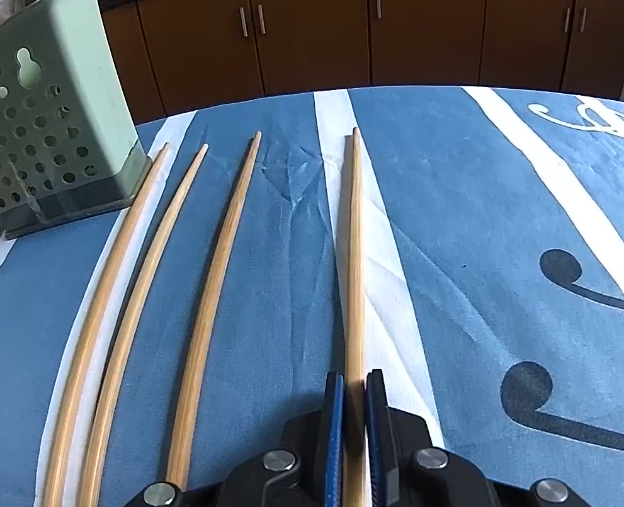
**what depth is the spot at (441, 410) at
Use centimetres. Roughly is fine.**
12 cm

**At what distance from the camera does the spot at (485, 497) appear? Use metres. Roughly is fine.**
0.06 m

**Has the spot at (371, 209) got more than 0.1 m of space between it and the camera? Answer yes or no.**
yes

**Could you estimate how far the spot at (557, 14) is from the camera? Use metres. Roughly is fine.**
1.04 m

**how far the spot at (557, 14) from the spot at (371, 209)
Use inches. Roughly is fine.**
59 in

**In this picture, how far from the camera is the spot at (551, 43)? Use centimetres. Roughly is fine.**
114 cm

